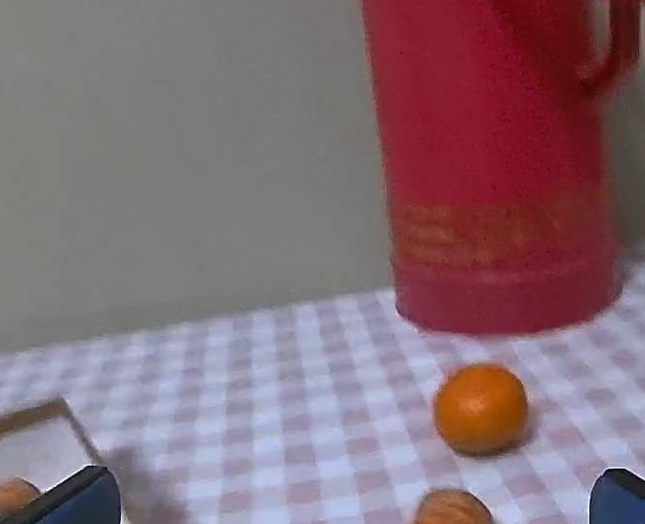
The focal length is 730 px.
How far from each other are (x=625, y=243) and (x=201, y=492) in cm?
41.4

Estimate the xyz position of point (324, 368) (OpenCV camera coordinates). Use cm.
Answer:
(0.1, 6.1, 41.3)

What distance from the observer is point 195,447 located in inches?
13.66

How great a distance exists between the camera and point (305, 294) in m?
0.561

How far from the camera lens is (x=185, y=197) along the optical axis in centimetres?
53.6

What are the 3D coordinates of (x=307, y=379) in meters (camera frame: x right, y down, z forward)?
(-0.009, 0.066, 0.405)

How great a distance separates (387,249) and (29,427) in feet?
1.047

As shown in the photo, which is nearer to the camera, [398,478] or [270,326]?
[398,478]

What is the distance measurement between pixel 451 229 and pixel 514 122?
0.239 ft

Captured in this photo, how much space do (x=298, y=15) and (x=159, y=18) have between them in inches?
3.98

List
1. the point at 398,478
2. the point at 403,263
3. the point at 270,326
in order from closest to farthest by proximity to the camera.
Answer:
the point at 398,478 < the point at 403,263 < the point at 270,326

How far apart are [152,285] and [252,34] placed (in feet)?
0.666

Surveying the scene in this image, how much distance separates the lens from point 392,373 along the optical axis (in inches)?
15.60

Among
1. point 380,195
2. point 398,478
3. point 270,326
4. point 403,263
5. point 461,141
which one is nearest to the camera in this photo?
point 398,478

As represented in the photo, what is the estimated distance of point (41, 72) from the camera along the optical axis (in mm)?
503

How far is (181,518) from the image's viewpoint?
0.291 metres

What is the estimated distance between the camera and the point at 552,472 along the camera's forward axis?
280 mm

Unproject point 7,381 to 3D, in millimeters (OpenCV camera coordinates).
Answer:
(-216, 79, 462)

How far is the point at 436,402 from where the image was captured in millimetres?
304

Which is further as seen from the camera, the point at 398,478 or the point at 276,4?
the point at 276,4

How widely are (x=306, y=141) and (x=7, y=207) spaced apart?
236 mm

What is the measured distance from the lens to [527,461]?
293 millimetres

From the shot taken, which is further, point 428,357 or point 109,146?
point 109,146
